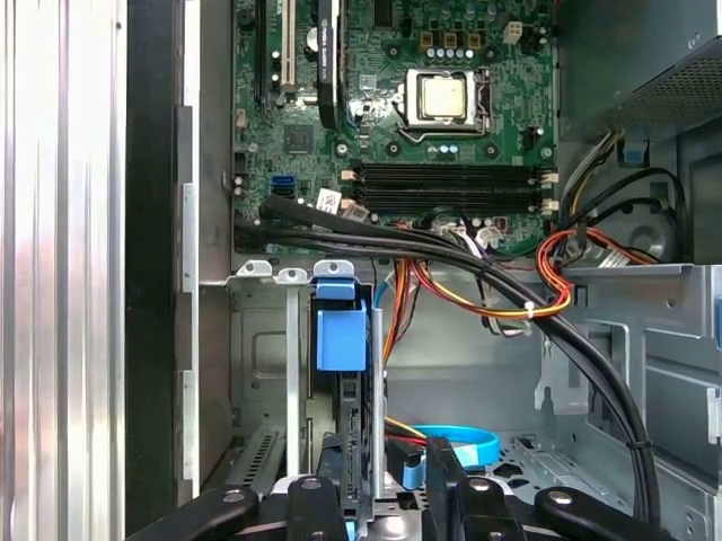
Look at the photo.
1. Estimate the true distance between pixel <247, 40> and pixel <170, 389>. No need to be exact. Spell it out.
twenty-seven centimetres
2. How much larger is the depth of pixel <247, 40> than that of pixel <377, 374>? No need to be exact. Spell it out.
thirteen centimetres
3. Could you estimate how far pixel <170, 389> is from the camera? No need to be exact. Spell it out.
seventeen centimetres
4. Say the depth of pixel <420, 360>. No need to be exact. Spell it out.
thirty-five centimetres
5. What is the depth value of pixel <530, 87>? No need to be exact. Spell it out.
thirty-four centimetres
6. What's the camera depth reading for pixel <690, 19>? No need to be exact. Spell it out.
twenty-two centimetres
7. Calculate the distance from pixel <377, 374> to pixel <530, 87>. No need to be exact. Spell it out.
twenty-seven centimetres
